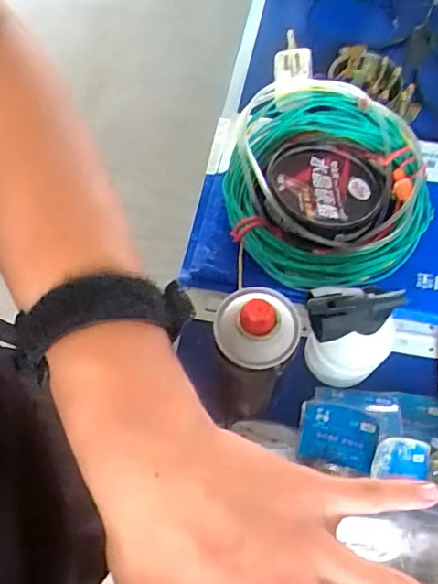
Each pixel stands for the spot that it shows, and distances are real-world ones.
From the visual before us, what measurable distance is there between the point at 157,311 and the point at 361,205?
370 millimetres

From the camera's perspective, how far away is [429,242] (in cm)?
55.9

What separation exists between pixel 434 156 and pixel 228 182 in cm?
24.4

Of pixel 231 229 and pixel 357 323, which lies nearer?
pixel 357 323

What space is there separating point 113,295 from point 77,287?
15mm

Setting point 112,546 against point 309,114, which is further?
point 309,114

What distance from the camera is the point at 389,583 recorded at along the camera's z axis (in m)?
0.226

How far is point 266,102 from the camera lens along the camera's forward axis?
24.38 inches

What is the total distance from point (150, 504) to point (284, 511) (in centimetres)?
5.5

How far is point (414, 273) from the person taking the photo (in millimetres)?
550

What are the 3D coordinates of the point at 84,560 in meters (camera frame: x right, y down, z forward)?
(-0.078, 0.156, 0.304)

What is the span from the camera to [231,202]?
1.891 feet

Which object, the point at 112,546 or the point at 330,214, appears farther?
the point at 330,214

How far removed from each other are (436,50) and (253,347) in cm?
46.5

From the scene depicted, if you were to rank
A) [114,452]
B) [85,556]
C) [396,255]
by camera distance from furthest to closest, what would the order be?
[396,255]
[85,556]
[114,452]

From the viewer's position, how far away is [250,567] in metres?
0.211

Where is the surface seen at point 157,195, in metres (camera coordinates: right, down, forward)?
(-0.065, -0.101, 0.568)

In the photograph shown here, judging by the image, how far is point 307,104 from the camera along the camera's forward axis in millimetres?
604

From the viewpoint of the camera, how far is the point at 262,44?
799mm

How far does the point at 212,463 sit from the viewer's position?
0.721 feet

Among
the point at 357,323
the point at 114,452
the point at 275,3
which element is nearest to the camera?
the point at 114,452

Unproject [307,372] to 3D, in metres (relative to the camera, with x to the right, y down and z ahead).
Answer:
(0.090, 0.081, 0.544)

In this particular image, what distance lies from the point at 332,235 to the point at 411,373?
157 millimetres
